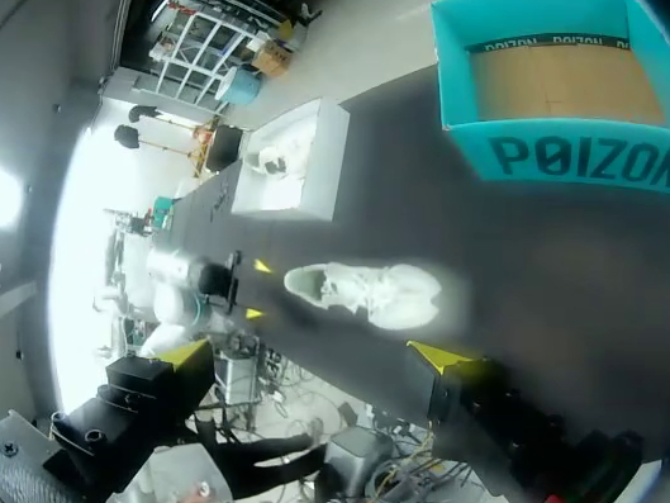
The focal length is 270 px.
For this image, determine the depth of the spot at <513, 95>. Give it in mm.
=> 324
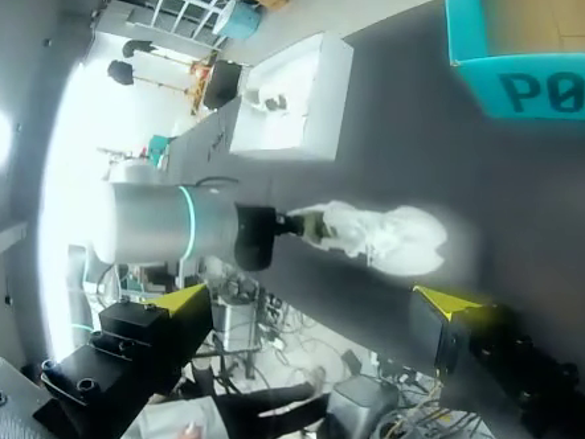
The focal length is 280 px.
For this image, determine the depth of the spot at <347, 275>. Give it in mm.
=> 541
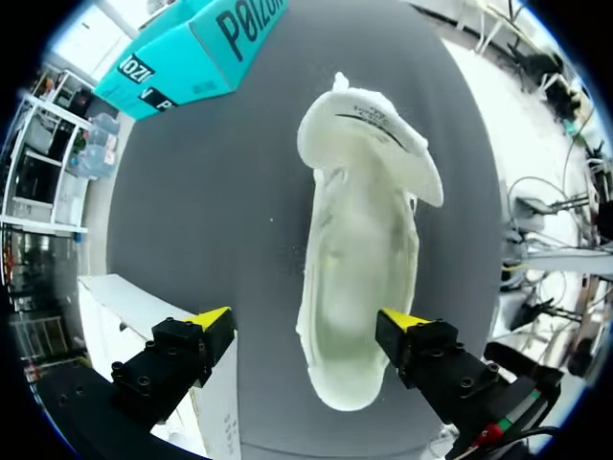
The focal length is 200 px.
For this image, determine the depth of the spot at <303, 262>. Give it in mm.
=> 217
